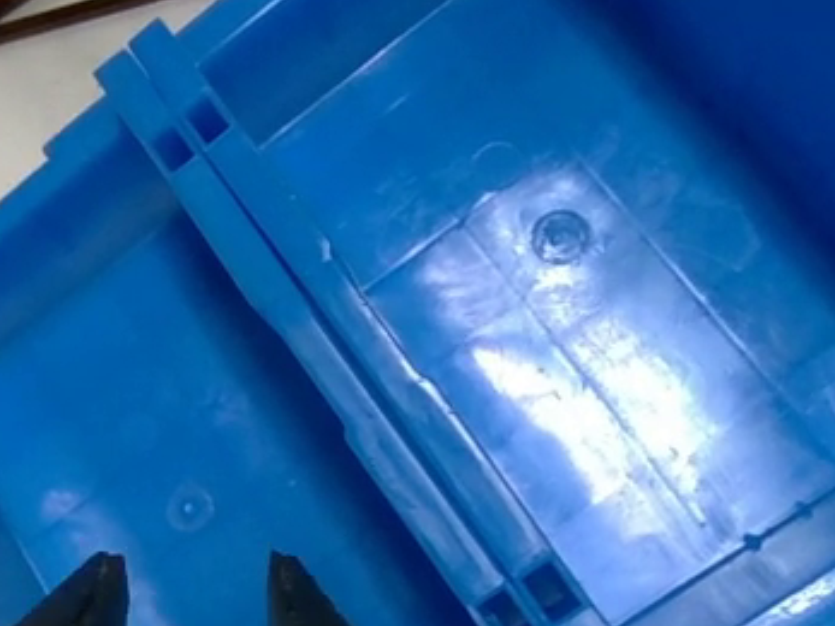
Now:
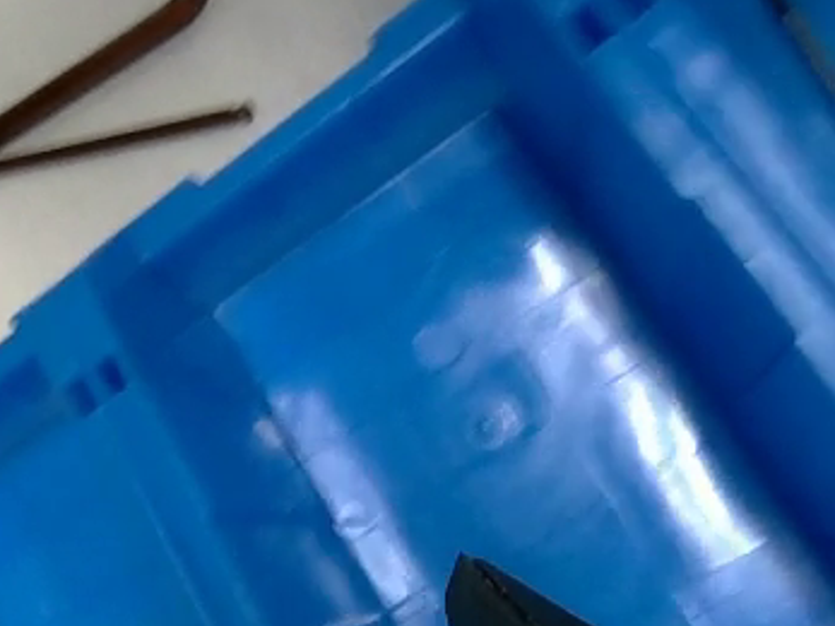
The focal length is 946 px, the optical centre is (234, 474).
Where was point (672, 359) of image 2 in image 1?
[737, 160]
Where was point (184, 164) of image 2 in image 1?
hidden
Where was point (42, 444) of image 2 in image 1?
[65, 310]
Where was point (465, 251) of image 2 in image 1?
[519, 72]
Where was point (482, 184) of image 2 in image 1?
[532, 5]
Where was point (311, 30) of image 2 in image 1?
out of view
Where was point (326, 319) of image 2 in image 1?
[376, 151]
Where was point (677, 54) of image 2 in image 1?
out of view
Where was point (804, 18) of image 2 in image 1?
out of view
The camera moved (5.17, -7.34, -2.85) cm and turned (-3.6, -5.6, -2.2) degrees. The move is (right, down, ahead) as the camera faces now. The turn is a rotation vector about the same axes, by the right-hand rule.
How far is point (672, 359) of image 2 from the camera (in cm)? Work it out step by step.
Same point in image 1: (737, 160)
Lens distortion: small
With the camera's turn undone = (737, 160) rotated by (3.6, 5.6, 2.2) degrees = (891, 94)
Shift in y = 94 - 359 = -265 px
Pixels from centre = 94 - 474 = -380 px
Depth = (focal length * move down - pixels from centre * move ahead) / shift = (946 * (-7.34) - (-380) * (-2.85)) / (-265) = (-6943.64 - 1083) / (-265) = -8026.64 / (-265) = 30.3 cm
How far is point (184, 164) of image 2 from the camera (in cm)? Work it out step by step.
Same point in image 1: hidden, so can't triangulate
Depth: about 37.0 cm
